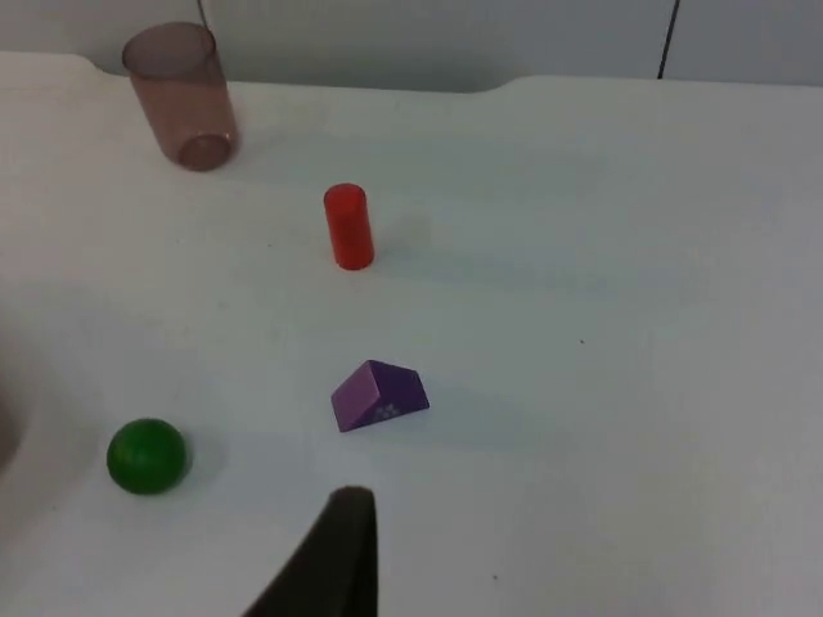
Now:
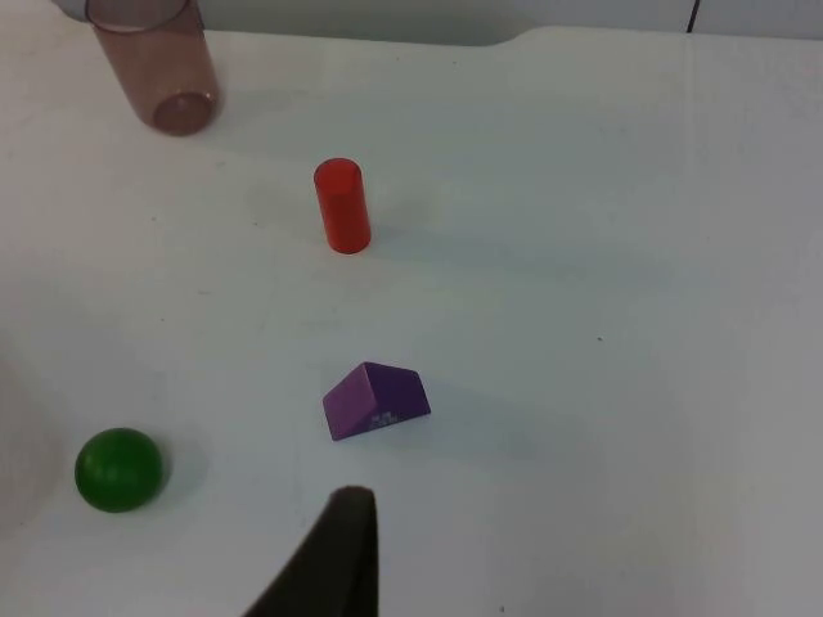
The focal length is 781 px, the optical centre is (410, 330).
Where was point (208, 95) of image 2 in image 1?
[228, 136]
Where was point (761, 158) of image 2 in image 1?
[728, 186]
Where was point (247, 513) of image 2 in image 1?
[262, 496]
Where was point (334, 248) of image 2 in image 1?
[341, 265]
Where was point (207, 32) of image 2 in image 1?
[229, 83]
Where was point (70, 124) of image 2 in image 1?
[102, 162]
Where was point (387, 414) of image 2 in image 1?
[390, 407]
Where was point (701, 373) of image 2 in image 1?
[675, 371]
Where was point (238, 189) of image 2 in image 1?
[254, 216]
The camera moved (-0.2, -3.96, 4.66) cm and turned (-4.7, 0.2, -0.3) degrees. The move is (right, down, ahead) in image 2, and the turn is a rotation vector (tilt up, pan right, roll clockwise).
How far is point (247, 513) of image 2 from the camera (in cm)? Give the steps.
In image 1: (262, 496)
Lens distortion: small
Corrected for the turn = (262, 496) rotated by (4.7, -0.2, 0.3) degrees = (261, 429)
Shift in y = 429 - 513 = -84 px
Pixels from centre = 429 - 330 = 99 px
Depth = (focal length * move down - pixels from centre * move ahead) / shift = (781 * (-3.96) - 99 * 4.66) / (-84) = (-3092.76 - 461.34) / (-84) = -3554.1 / (-84) = 42.3 cm
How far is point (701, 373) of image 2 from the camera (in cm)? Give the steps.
In image 1: (675, 371)
Lens distortion: small
Corrected for the turn = (675, 371) rotated by (4.7, -0.2, 0.3) degrees = (672, 308)
Shift in y = 308 - 373 = -65 px
Pixels from centre = 308 - 330 = -22 px
Depth = (focal length * move down - pixels from centre * move ahead) / shift = (781 * (-3.96) - (-22) * 4.66) / (-65) = (-3092.76 - (-102.52)) / (-65) = -2990.24 / (-65) = 46.0 cm
